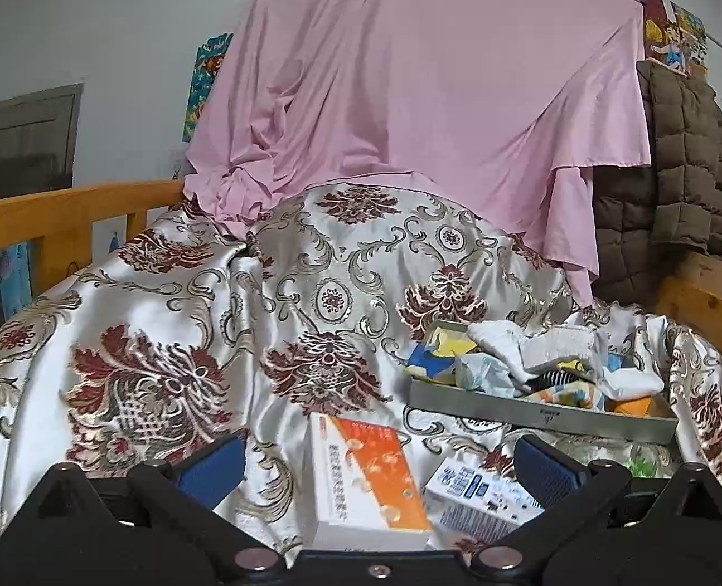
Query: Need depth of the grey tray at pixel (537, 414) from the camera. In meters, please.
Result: 0.427 meters
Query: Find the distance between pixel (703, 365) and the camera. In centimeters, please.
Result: 50.2 centimeters
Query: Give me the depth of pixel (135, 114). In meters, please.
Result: 1.169 meters
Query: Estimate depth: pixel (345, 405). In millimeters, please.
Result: 430 millimeters
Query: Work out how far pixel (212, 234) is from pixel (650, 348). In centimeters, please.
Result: 78.6 centimeters
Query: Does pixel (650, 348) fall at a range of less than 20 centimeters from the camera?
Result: no
